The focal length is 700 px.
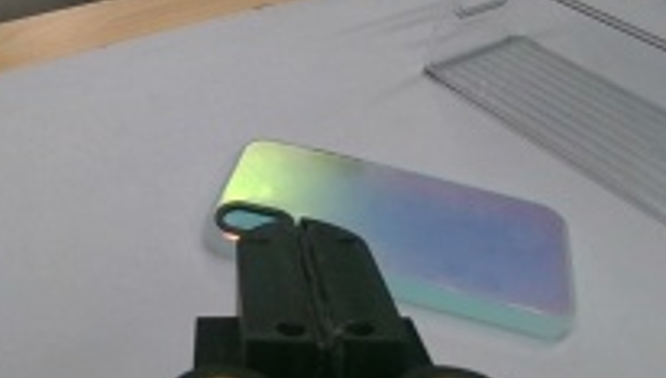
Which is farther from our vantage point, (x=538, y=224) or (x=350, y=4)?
(x=350, y=4)

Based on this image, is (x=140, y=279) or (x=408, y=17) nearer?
(x=140, y=279)

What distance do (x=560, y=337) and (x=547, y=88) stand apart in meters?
0.192

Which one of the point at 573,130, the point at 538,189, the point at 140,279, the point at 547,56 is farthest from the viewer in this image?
the point at 547,56

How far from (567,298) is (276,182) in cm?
12.6

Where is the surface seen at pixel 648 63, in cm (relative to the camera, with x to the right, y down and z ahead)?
(18.7, -7.5, 46.3)

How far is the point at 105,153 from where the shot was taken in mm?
321

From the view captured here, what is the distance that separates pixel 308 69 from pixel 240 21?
67 millimetres

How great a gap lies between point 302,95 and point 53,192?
149mm

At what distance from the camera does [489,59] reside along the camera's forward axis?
0.447 meters

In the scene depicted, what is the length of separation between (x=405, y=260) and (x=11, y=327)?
0.152m

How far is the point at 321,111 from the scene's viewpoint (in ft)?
1.236

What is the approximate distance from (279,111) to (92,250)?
137 mm

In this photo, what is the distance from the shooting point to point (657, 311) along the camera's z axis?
11.67 inches

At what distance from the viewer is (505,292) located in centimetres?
27.9

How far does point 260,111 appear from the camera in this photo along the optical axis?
14.50 inches

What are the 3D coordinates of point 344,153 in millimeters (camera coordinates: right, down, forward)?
(4, -17, 350)

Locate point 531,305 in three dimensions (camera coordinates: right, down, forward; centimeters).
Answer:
(7.4, 4.4, 27.6)

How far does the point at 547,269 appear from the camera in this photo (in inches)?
11.52

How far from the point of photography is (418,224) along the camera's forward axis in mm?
303

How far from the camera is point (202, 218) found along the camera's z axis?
0.297 meters

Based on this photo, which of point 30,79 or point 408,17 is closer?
point 30,79

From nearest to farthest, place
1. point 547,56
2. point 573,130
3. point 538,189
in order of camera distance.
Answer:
point 538,189
point 573,130
point 547,56
